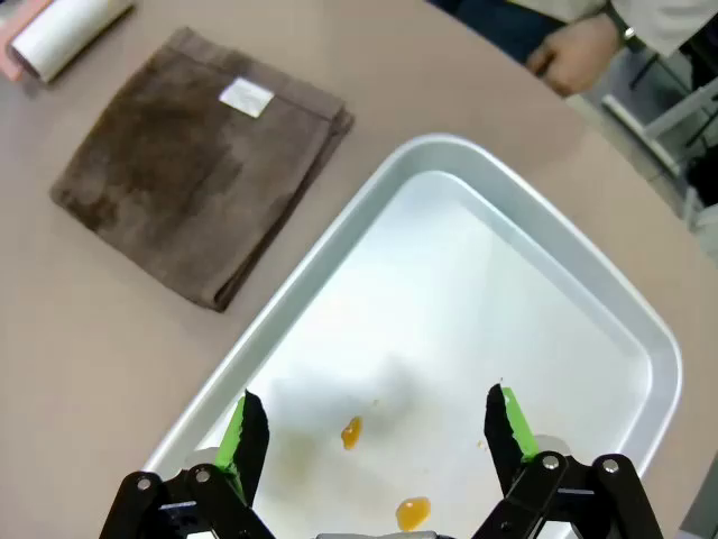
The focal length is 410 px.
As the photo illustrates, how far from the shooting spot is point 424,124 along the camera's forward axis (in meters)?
0.283

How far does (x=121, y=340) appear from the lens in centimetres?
22.9

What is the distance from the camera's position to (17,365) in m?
0.212

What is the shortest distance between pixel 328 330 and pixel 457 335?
82 mm

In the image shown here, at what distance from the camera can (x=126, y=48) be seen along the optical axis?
0.864ft

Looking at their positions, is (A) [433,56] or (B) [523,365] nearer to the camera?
(B) [523,365]

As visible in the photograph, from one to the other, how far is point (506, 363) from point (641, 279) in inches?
6.04

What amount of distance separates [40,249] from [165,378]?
135 millimetres

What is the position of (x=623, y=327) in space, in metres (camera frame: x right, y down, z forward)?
(0.208, 0.040, 0.276)

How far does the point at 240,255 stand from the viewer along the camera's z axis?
237mm

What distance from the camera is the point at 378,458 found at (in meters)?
0.236

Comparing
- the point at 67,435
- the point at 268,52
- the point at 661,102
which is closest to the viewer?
the point at 67,435

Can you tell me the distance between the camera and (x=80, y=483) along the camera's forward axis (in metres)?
0.206

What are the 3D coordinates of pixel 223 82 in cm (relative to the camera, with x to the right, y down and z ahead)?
(-9.5, -13.5, 25.3)

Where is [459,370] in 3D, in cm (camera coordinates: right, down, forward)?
(6.4, 5.9, 25.3)

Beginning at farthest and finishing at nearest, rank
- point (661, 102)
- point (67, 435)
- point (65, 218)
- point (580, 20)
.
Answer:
point (661, 102)
point (580, 20)
point (65, 218)
point (67, 435)

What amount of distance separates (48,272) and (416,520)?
0.987 feet

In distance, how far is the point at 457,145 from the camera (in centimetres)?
25.5

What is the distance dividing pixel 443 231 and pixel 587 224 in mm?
127

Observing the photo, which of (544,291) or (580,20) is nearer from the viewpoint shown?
(544,291)

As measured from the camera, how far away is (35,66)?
0.699 ft

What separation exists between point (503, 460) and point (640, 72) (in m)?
2.201

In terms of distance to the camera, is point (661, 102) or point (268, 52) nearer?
point (268, 52)
